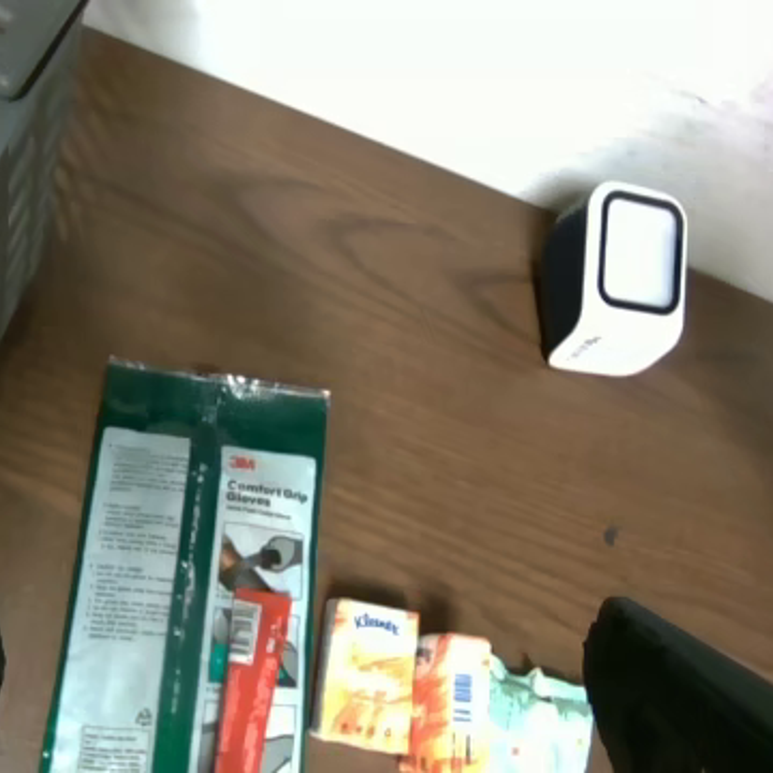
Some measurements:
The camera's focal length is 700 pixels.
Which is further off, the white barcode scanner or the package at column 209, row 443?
white barcode scanner

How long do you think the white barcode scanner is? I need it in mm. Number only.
140

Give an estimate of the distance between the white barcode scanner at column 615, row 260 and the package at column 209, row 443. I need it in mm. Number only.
312

